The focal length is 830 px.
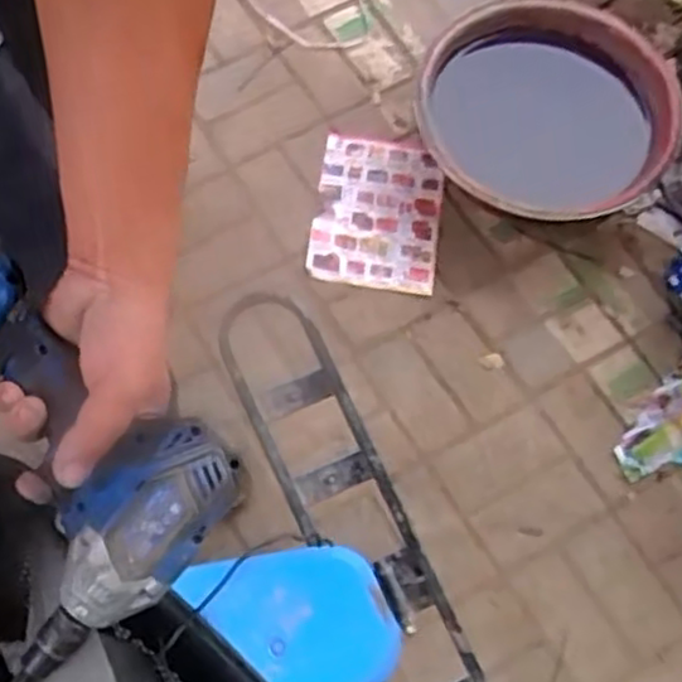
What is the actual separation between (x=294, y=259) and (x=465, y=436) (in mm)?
400

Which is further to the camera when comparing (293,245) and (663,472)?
(293,245)

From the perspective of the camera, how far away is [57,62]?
40.0 cm

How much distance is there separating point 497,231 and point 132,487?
1050 millimetres

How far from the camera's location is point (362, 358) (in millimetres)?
1277

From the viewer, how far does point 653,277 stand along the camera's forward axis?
1362 millimetres

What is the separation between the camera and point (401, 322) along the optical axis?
130.5cm

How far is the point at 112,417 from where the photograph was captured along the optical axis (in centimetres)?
41.6

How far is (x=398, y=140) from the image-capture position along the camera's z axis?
1.45 meters

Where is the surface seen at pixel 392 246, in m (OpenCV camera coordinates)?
(0.078, -0.146, 1.368)

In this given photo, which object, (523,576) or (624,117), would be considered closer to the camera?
(523,576)

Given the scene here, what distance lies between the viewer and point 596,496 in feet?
3.96

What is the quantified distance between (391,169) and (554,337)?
0.38m

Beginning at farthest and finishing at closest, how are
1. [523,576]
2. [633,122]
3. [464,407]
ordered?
[633,122], [464,407], [523,576]

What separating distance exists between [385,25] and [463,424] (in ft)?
2.46

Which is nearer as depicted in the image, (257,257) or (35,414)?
(35,414)

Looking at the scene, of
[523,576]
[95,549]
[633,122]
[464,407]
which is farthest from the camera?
[633,122]

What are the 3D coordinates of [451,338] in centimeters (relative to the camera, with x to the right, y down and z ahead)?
(16.6, 0.1, 130.2)

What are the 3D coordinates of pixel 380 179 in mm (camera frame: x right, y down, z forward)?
(59, -260, 1424)

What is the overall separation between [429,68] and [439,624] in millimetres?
843

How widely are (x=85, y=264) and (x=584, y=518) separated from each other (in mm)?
952

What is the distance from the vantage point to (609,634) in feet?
3.78

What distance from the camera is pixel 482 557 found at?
115.5 centimetres
